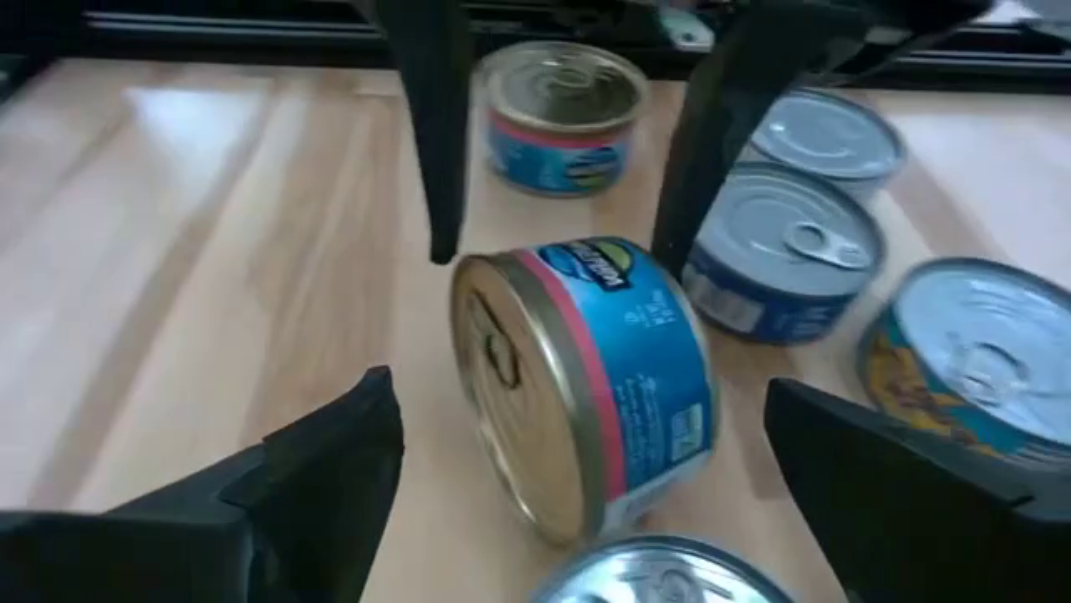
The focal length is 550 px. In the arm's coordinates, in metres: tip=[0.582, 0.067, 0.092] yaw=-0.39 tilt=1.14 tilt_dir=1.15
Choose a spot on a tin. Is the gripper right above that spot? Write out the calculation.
Tin: at (584, 386)
Going straight down, the gripper lands at: (585, 448)
Offset right in the picture ≈ 0.000 m
Offset up in the picture ≈ 0.011 m
Picture right, in the arm's axes = (cos(yaw), sin(yaw)) = (cos(-0.39), sin(-0.39)) = (0.925, -0.380)
Picture up, in the arm's axes = (-sin(yaw), cos(yaw)) = (0.380, 0.925)
Move = offset right × picture right + offset up × picture up = 0.000 × (0.925, -0.380) + 0.011 × (0.380, 0.925) = (0.004, 0.010) m
New position = tip + move = (0.582, 0.067) + (0.004, 0.010) = (0.586, 0.077) m
Length of the move = √(0.004² + 0.010²) = 0.011 m
Lined up (within 0.02 m)? 0.011 < 0.02, so yes
